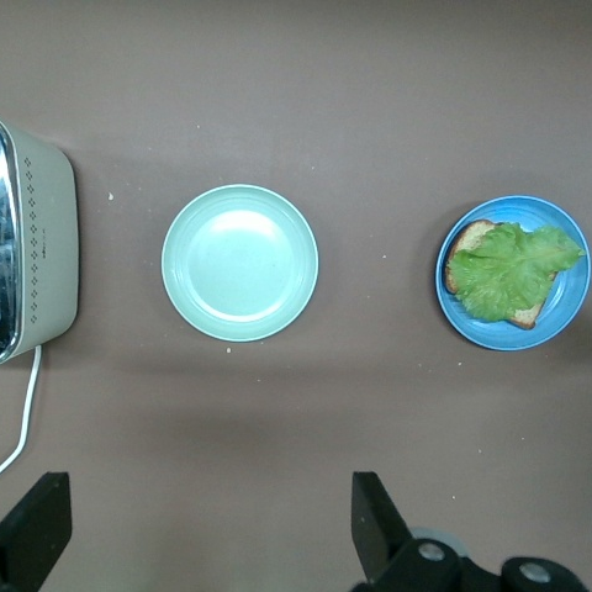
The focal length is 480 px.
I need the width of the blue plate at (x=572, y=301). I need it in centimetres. approx. 19.8 centimetres
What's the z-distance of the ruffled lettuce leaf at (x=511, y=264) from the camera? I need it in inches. approx. 23.3 inches
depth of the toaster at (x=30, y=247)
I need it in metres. approx. 0.474 metres
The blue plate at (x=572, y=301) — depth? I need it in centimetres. approx. 60.8 centimetres
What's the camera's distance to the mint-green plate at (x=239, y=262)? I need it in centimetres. approx. 62.2 centimetres
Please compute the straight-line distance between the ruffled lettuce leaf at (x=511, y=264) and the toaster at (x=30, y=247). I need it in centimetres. approx. 55.9 centimetres
